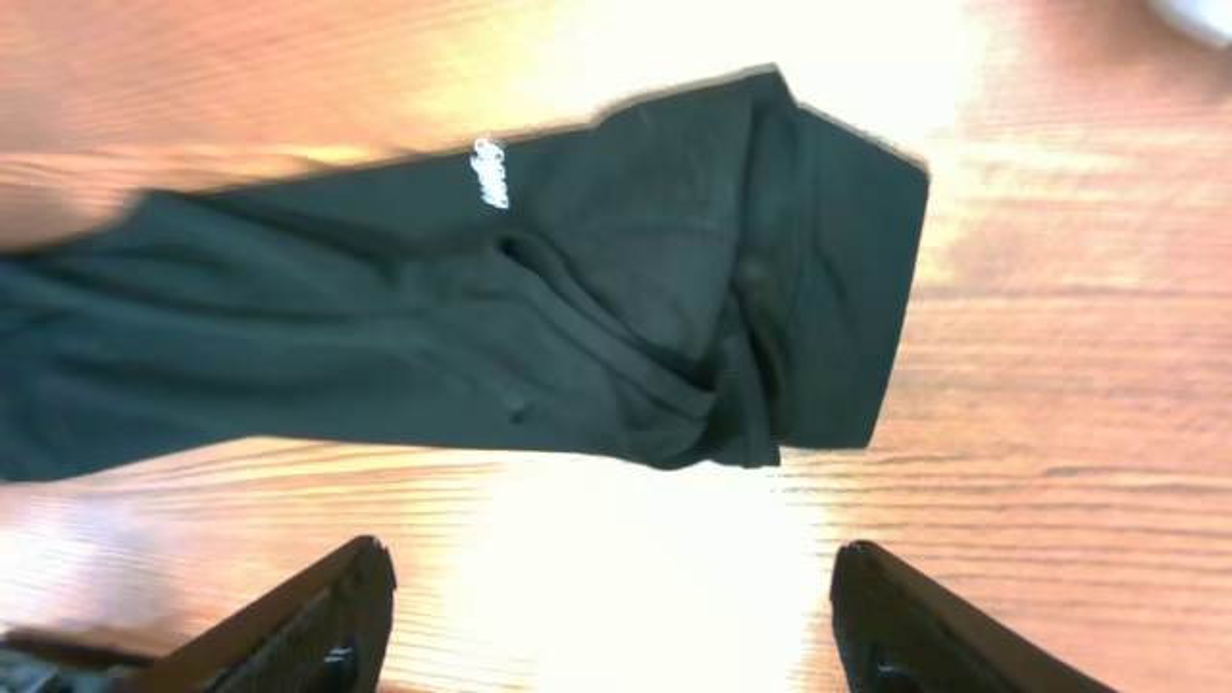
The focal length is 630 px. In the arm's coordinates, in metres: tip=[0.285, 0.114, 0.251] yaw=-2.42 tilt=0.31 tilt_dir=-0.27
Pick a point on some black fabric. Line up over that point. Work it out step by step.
Black fabric: pixel (647, 318)
Going straight down, the gripper lands at: (693, 334)
Error right in the image ~ -0.025 m
Error up in the image ~ 0.007 m
Image right, in the arm's axes = (cos(yaw), sin(yaw)) = (cos(-2.42), sin(-2.42)) = (-0.751, -0.661)
Image up, in the arm's axes = (-sin(yaw), cos(yaw)) = (0.661, -0.751)
Move = error right * image right + error up * image up = -0.025 * (-0.751, -0.661) + 0.007 * (0.661, -0.751) = (0.023, 0.011) m
Target = tip + move = (0.285, 0.114) + (0.023, 0.011) = (0.308, 0.125) m
Length of the move = sqrt(0.023**2 + 0.011**2) = 0.025 m
Lined up already (within 0.02 m)? 0.025 >= 0.02, so no
